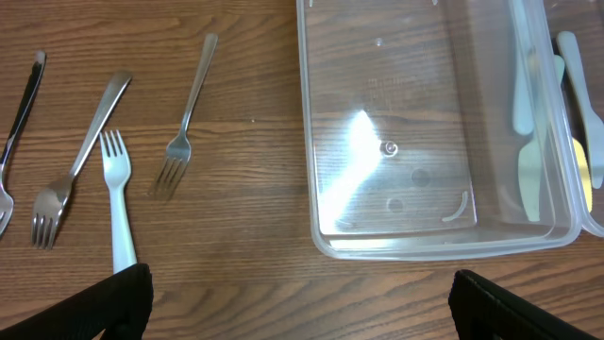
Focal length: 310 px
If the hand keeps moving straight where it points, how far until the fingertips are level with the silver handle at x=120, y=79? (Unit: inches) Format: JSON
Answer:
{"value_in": 9.8}
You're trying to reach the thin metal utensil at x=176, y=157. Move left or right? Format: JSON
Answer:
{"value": "left"}
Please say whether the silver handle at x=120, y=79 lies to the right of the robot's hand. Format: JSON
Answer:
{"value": false}
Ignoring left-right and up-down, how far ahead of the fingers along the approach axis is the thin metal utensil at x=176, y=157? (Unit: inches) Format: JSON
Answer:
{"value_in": 8.1}
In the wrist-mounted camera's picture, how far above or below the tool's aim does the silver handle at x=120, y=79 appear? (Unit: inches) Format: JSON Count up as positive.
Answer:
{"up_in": 0.7}
